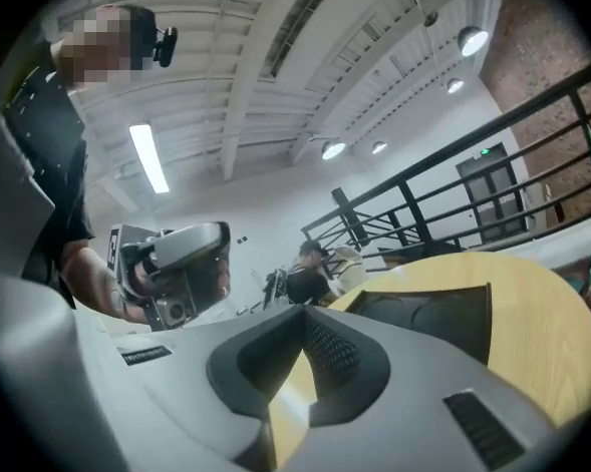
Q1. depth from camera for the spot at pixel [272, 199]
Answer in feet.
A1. 16.4 ft

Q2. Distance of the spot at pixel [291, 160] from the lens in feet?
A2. 18.5 ft

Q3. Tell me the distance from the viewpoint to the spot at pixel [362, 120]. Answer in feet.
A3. 16.7 ft

